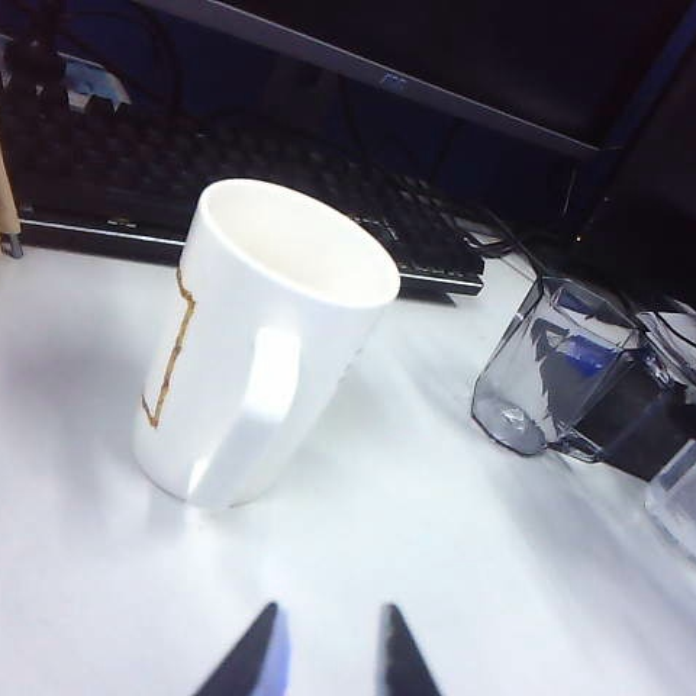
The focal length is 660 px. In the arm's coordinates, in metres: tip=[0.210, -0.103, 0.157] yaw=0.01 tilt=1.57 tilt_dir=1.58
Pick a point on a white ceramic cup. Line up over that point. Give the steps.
White ceramic cup: at (261, 341)
Spot straight below the gripper: below the picture
Offset right in the picture ≈ -0.025 m
Offset up in the picture ≈ 0.135 m
Picture right, in the arm's axes = (cos(yaw), sin(yaw)) = (cos(0.01), sin(0.01)) = (1.000, 0.010)
Picture up, in the arm's axes = (-sin(yaw), cos(yaw)) = (-0.010, 1.000)
Move = offset right * picture right + offset up * picture up = -0.025 * (1.000, 0.010) + 0.135 * (-0.010, 1.000) = (-0.026, 0.135) m
New position = tip + move = (0.210, -0.103) + (-0.026, 0.135) = (0.184, 0.032) m
Length of the move = sqrt((-0.026)^2 + 0.135^2) = 0.137 m
Lined up to begin with (within 0.02 m)? 0.137 >= 0.02, so no
